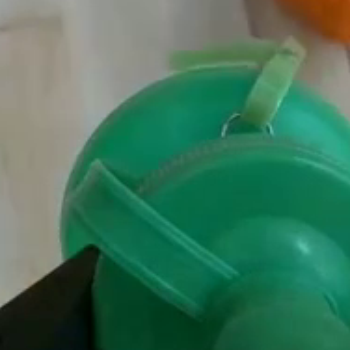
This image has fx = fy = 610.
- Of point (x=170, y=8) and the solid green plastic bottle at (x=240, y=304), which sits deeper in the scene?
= point (x=170, y=8)
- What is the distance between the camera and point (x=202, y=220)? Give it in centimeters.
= 7.9
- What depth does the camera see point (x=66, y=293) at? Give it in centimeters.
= 8.5
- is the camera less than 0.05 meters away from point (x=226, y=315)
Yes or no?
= no
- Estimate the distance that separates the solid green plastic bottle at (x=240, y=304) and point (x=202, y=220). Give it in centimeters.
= 1.4
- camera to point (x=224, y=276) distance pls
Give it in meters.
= 0.075
